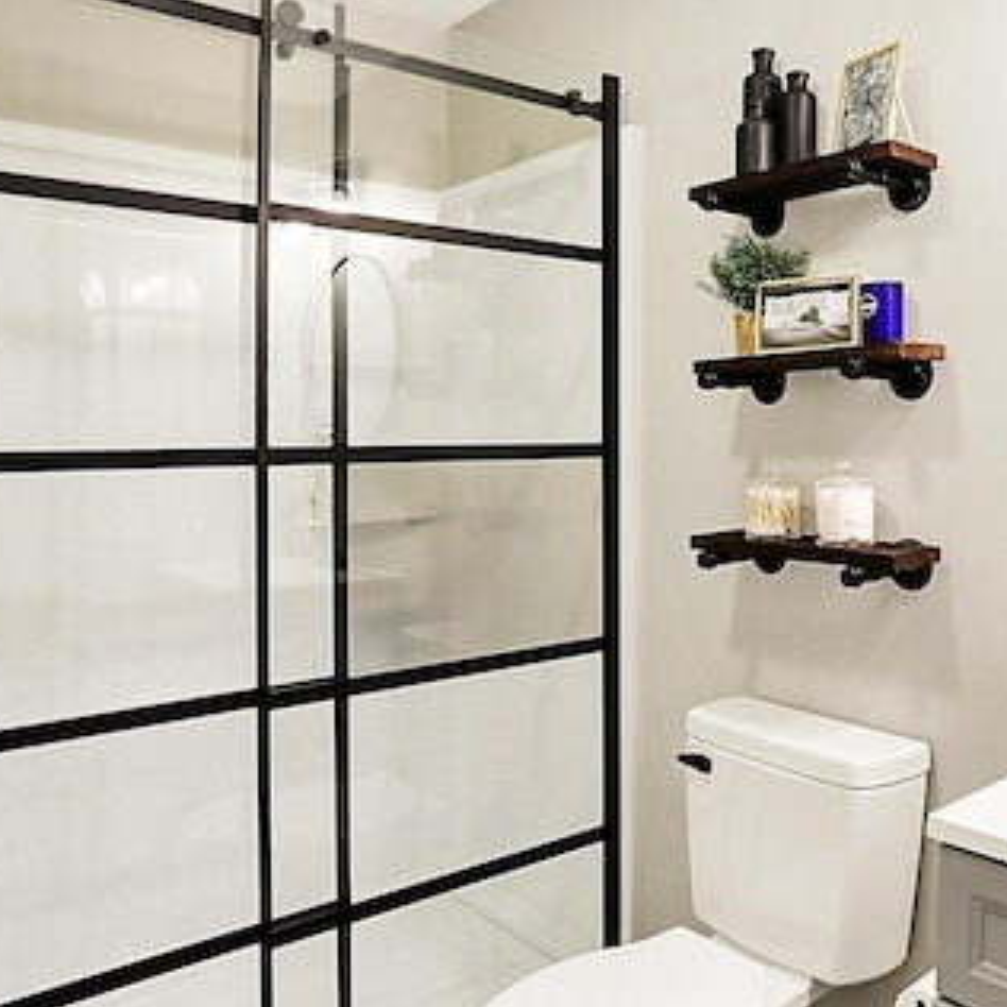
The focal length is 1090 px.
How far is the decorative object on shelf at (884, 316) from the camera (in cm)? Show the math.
Edge pixels: (882, 279), (882, 344)
Physical size ~ 10.7 cm
Size in the image = 344 - 279 = 65 px
Depth = focal length * physical size / size in the image = 1090 * 10.7 / 65 = 179.4 cm
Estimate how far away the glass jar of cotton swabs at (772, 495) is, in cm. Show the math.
Edge pixels: (772, 462), (772, 536)
Physical size ~ 13.6 cm
Size in the image = 536 - 462 = 74 px
Depth = focal length * physical size / size in the image = 1090 * 13.6 / 74 = 200.3 cm
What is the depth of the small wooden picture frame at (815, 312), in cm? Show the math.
Edge pixels: (754, 311), (862, 311)
Physical size ~ 18.5 cm
Size in the image = 862 - 754 = 108 px
Depth = focal length * physical size / size in the image = 1090 * 18.5 / 108 = 186.7 cm
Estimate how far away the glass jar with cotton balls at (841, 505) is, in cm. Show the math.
Edge pixels: (845, 464), (845, 545)
Physical size ~ 13.8 cm
Size in the image = 545 - 464 = 81 px
Depth = focal length * physical size / size in the image = 1090 * 13.8 / 81 = 185.7 cm
